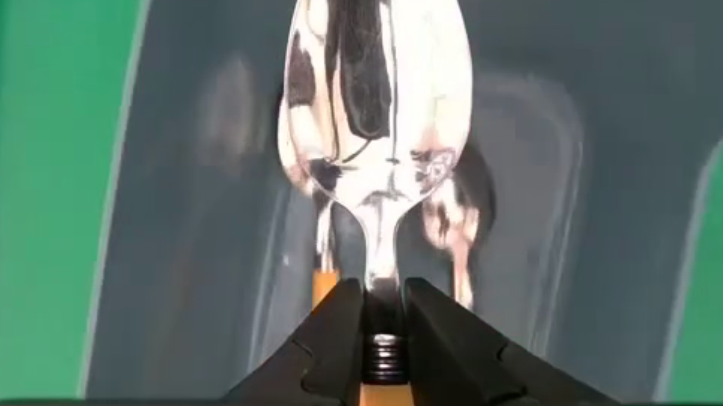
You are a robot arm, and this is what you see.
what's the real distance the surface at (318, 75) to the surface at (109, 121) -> The straight-line distance between the surface at (318, 75) and the surface at (109, 121) is 197 millimeters.
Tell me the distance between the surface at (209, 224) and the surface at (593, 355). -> The distance separating the surface at (209, 224) and the surface at (593, 355) is roughly 197 millimeters.
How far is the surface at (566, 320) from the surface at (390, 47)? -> Straight-line distance, the surface at (566, 320) to the surface at (390, 47): 186 millimeters.
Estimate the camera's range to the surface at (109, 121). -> From the lens, the surface at (109, 121) is about 256 millimeters away.
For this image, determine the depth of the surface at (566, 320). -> In camera coordinates, the surface at (566, 320) has a depth of 235 millimeters.
